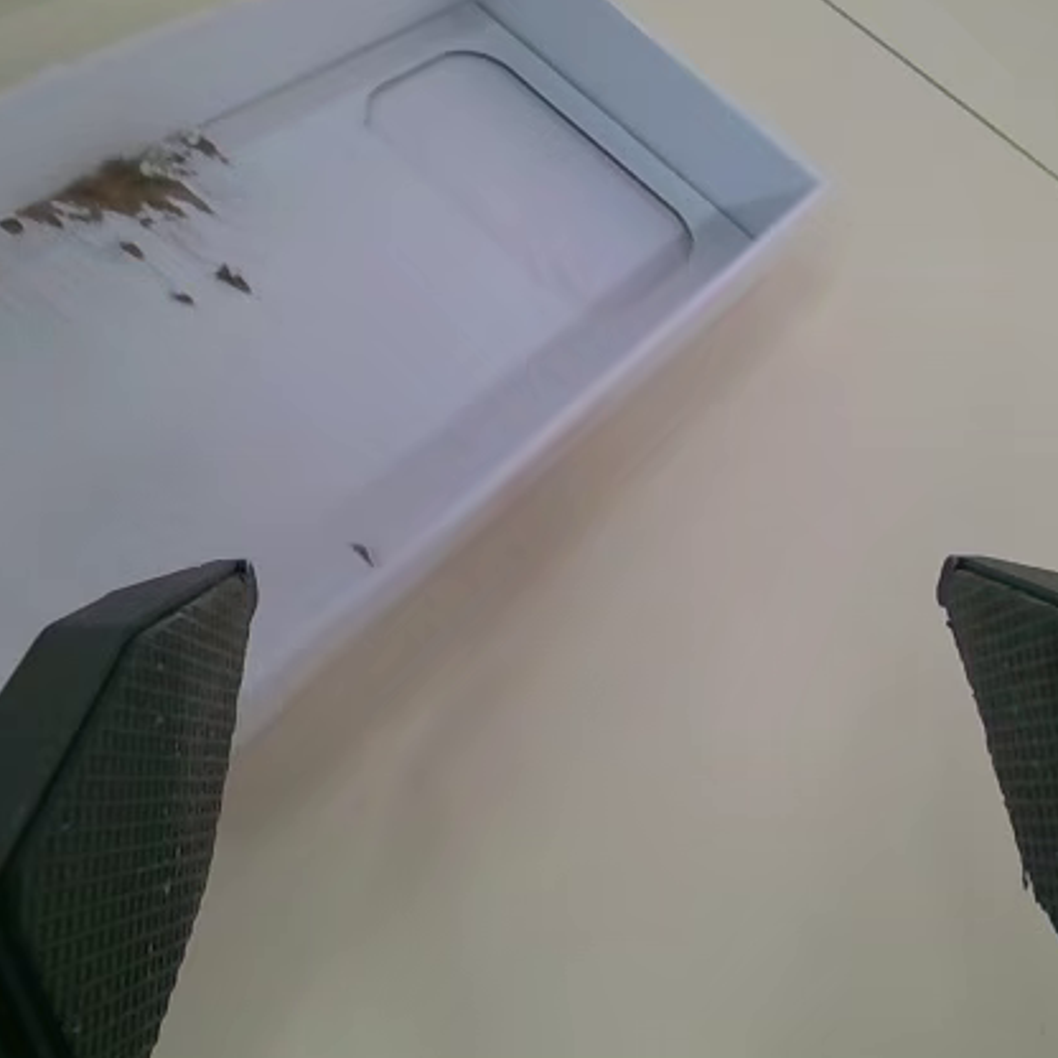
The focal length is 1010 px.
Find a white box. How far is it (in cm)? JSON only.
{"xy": [479, 202], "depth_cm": 23.6}
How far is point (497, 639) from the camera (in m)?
0.18
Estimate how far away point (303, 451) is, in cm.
18.7
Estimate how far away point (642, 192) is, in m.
0.26
